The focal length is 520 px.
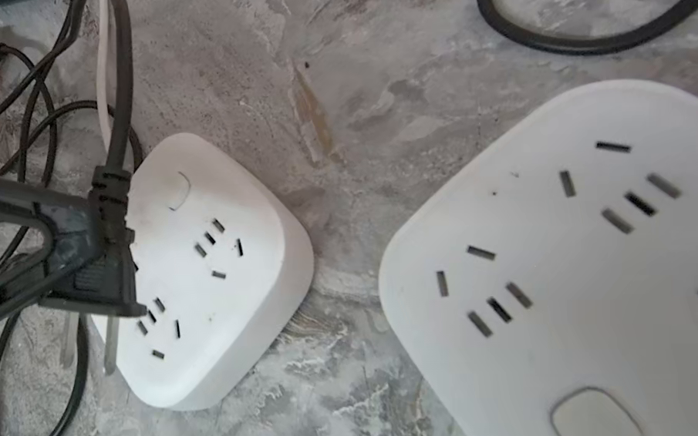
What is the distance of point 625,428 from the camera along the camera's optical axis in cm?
15.6

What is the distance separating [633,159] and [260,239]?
4.48 inches

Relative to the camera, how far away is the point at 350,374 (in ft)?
0.694

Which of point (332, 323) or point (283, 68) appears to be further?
point (283, 68)

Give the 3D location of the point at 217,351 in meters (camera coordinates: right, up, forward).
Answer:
(-0.052, -0.049, 0.199)

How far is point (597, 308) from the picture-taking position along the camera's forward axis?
164 millimetres

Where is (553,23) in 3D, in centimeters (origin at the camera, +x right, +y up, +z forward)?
(6.8, 6.7, 22.0)

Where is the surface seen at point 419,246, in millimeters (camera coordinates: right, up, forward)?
(19, -8, 183)

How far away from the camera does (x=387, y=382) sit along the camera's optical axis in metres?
0.207

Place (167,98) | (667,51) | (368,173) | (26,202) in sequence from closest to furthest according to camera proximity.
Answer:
1. (26,202)
2. (667,51)
3. (368,173)
4. (167,98)

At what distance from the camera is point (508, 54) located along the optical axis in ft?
0.731

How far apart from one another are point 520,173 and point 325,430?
0.110m

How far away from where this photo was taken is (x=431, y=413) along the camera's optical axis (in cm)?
20.0

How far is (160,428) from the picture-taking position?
23.4 centimetres

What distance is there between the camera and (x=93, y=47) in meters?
0.330

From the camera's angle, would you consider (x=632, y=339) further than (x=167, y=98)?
No

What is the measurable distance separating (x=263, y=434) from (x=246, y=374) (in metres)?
0.023

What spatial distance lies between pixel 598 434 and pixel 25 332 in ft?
0.942

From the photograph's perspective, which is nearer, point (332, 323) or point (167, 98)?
point (332, 323)

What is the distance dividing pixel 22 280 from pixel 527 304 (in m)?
0.138

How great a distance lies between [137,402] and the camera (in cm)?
24.2

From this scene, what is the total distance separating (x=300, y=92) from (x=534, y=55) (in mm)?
93

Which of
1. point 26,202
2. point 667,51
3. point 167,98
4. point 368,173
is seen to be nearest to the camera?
point 26,202
